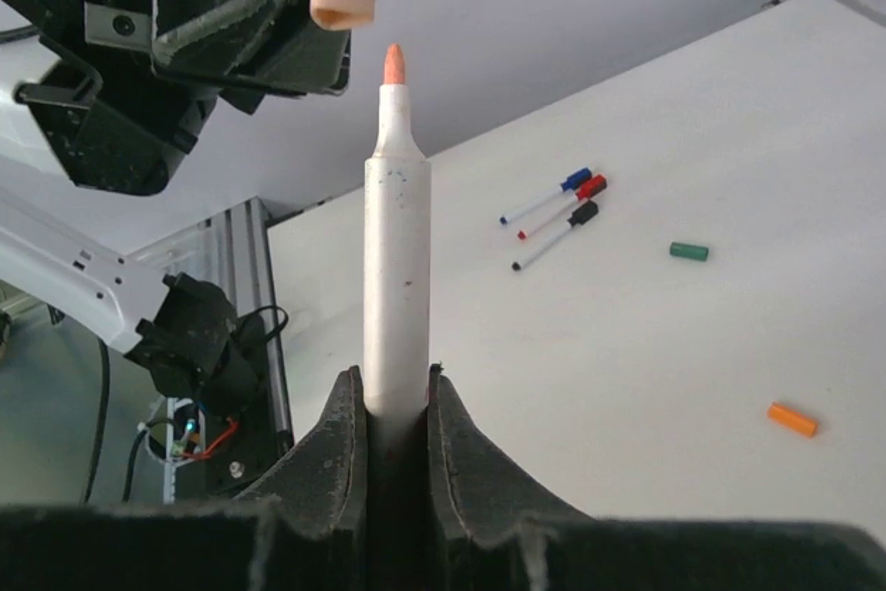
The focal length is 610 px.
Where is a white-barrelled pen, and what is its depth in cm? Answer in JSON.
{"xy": [392, 371], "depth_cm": 11.1}
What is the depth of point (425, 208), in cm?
11.0
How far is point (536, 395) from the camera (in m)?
0.508
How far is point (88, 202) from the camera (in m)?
0.767
